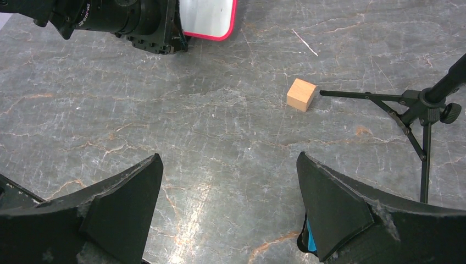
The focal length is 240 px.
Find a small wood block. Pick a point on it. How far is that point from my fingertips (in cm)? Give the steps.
Where the fingertips would meet: pixel (229, 159), depth ≈ 15.0 cm
Small wood block: pixel (301, 93), depth ≈ 31.9 cm
Ahead = object depth - fingertip depth = 31.9 - 15.0 = 16.9 cm
Right of the fingertips ≈ 9.6 cm
Down from the fingertips ≈ -7.0 cm
Distance = √(ahead² + right² + down²) = √(16.9² + 9.6² + (-7.0)²) = 20.7 cm
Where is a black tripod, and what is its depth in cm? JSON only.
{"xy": [424, 102], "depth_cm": 24.0}
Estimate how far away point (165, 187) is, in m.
0.348
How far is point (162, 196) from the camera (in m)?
0.344
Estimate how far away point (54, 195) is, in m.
0.386
